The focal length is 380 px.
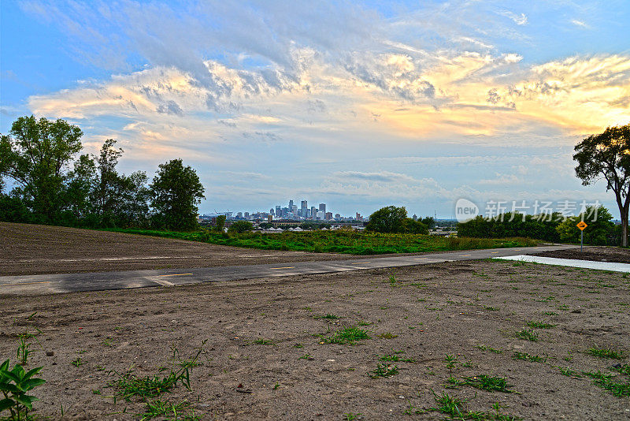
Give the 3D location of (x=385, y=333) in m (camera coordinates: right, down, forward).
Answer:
(1.06, 1.85, 5.64)

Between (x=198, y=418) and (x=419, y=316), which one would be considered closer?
(x=198, y=418)

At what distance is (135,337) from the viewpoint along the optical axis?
5.19 m

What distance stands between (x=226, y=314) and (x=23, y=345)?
316cm

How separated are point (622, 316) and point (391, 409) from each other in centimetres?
642

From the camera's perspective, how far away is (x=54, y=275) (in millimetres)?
11430

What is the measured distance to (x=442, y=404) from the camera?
3.35 m

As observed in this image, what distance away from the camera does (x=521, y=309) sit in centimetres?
767

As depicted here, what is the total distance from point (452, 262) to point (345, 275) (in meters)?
7.55

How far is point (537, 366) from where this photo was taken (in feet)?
14.4

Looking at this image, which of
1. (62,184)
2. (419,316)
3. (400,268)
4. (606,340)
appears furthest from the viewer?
(62,184)

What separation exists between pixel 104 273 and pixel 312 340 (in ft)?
31.9

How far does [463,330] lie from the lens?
588 centimetres

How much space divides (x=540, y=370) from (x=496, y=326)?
1954 mm

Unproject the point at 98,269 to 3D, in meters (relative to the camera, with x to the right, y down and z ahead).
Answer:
(-7.57, 2.05, 13.10)

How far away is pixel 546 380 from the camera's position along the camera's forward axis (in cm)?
400

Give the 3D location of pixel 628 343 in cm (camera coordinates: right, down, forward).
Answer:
(449, 191, 539)

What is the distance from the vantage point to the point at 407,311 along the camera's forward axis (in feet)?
23.7

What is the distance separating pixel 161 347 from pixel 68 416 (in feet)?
5.82

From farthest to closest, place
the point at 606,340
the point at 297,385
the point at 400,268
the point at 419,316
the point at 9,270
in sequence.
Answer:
the point at 400,268 → the point at 9,270 → the point at 419,316 → the point at 606,340 → the point at 297,385

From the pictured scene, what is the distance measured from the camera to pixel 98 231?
31.8 m

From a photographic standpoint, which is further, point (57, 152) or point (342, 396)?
point (57, 152)

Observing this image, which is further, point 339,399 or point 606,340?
point 606,340
